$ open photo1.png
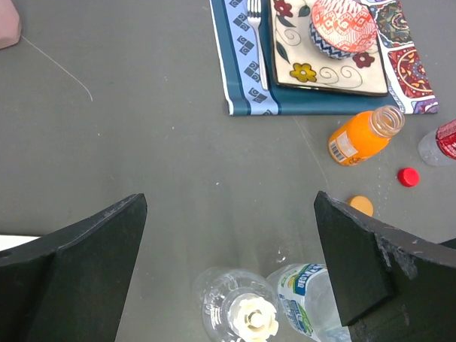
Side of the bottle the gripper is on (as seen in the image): left
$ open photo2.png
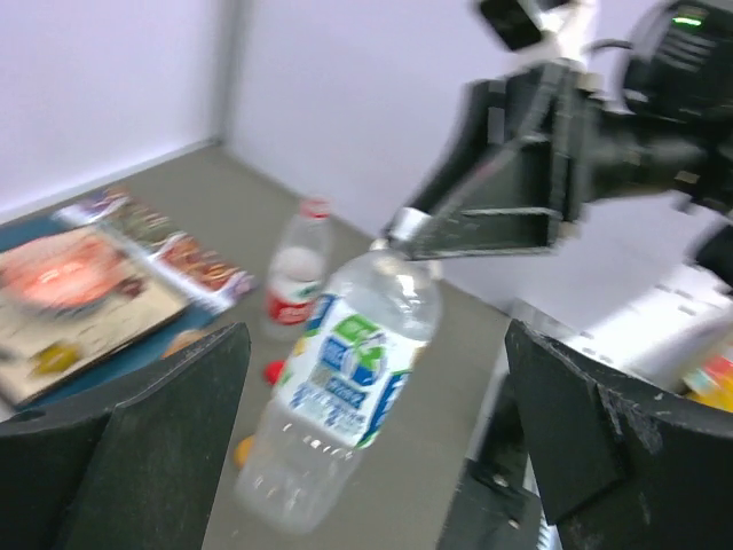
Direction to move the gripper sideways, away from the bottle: right.
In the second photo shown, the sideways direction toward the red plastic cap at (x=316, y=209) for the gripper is left.
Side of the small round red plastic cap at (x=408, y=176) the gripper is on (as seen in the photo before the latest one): left
